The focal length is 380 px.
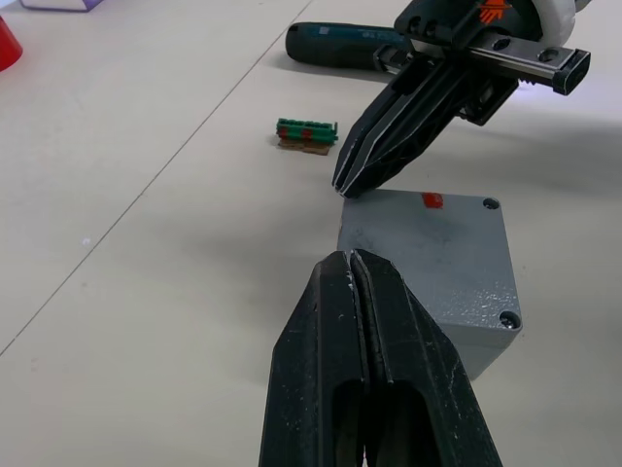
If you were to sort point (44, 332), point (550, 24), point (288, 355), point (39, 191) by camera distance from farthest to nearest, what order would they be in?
point (39, 191) → point (44, 332) → point (550, 24) → point (288, 355)

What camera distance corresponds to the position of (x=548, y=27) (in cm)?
15.9

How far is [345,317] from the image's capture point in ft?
0.215

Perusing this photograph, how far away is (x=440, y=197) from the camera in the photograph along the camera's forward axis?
0.566 ft

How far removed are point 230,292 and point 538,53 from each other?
187mm

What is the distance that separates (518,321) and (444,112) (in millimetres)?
89

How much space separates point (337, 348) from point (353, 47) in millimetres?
343

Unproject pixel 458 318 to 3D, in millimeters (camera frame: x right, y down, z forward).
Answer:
(54, 32, 140)

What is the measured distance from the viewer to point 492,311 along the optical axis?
0.143m

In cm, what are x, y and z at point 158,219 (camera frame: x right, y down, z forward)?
(-10.7, -0.8, 27.5)

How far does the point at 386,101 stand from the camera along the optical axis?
0.173m

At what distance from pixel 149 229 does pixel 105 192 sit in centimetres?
6.3

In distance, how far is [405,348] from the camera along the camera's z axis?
0.199 ft

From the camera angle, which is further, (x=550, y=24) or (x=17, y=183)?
(x=17, y=183)

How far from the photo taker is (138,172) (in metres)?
0.310

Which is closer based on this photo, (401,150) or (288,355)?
(288,355)

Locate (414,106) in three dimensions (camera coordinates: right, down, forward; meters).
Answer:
(0.044, -0.052, 0.163)

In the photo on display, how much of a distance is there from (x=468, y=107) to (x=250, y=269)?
0.149 meters

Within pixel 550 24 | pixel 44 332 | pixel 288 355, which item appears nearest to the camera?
pixel 288 355

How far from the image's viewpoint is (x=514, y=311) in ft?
0.465

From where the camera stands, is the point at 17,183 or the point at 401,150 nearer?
the point at 401,150

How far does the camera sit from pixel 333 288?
0.073 m

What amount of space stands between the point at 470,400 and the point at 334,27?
1.191 ft
